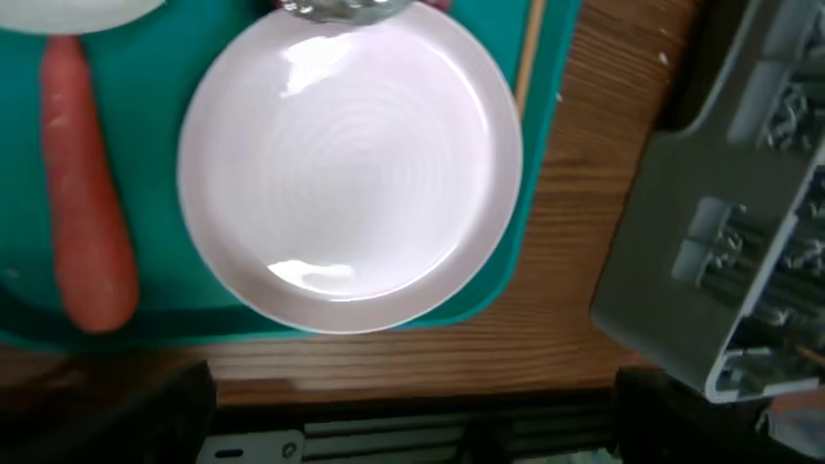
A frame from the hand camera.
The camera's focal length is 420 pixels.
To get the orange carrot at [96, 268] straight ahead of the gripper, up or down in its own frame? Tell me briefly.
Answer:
Move down.
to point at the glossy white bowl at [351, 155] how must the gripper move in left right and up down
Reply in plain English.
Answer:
3.5 centimeters left and 0.8 centimeters up to line up with the glossy white bowl at [351, 155].
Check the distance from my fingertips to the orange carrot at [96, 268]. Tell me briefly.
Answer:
Distance is 17.3 centimeters.
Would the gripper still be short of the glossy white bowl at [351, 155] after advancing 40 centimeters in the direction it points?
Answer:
Nope.
